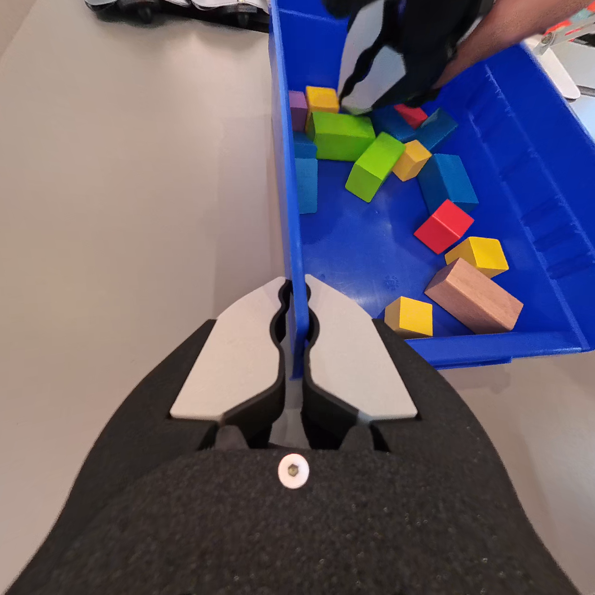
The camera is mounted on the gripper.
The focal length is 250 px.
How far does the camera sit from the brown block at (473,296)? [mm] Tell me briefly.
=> I'd estimate 188 mm.
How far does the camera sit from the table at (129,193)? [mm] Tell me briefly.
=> I'd estimate 209 mm.
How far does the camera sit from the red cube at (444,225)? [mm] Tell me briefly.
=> I'd estimate 211 mm.
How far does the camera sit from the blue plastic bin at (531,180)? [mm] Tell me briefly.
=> I'd estimate 197 mm.
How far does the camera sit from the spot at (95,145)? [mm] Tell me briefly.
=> I'd estimate 220 mm.
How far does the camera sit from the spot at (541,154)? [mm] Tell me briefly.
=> I'd estimate 192 mm.
